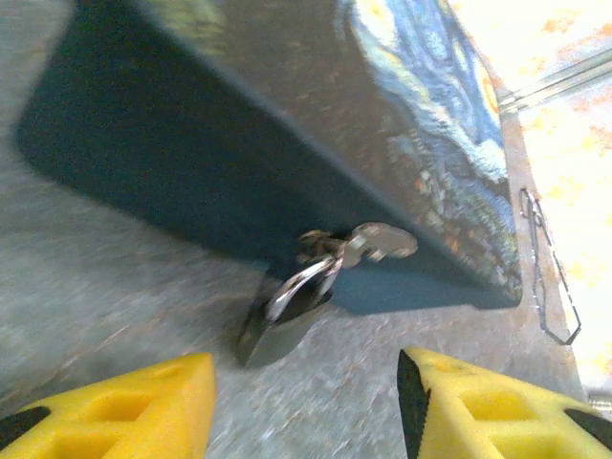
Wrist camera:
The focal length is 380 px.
(1) If I drew a straight line from the small dark padlock located at (279,324) to the starry-night box located at (288,115), how long would it be (inches)?
Solution: 2.8
(2) From where this photo was taken, how far away is the surface at (544,87) (inches)?
Solution: 27.3
(3) Find the depth of the small dark padlock located at (279,324). (in inches)
Solution: 4.7
(4) Which is the more faraway one, the starry-night box located at (288,115) or the surface at (270,191)?
Solution: surface at (270,191)
(5) How far back from the lens is the surface at (386,108) (inches)?
Solution: 3.9
(6) Which of these two is further from the camera: the surface at (311,396), the surface at (115,172)?
Solution: surface at (311,396)
(7) Quick one: depth of the surface at (557,402) (inches)?
Solution: 2.5
